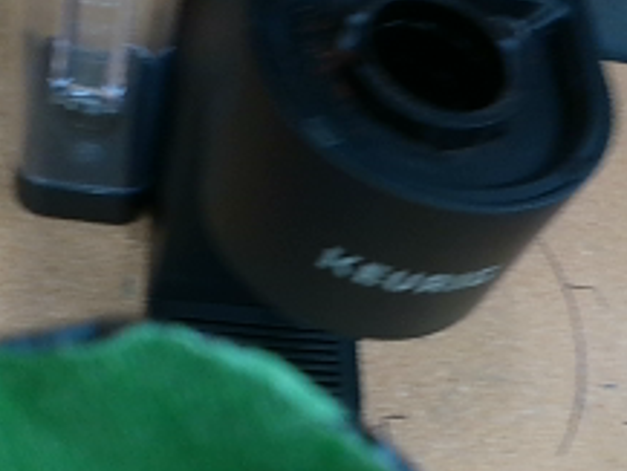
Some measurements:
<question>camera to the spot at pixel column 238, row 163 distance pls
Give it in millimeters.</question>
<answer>272</answer>
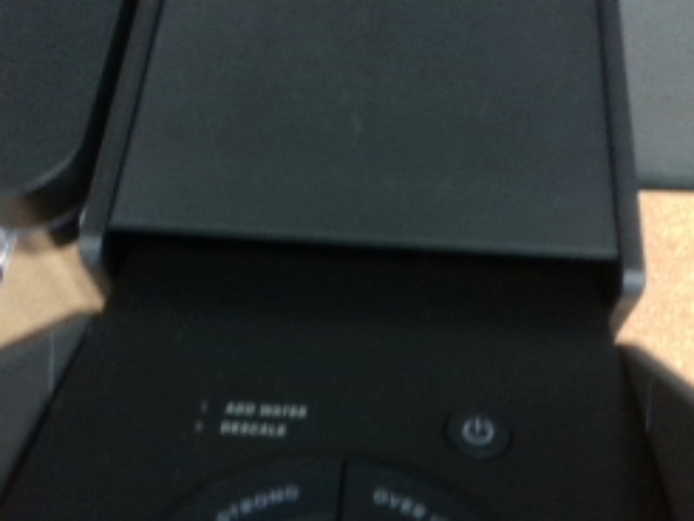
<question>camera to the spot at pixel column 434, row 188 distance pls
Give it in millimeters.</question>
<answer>176</answer>
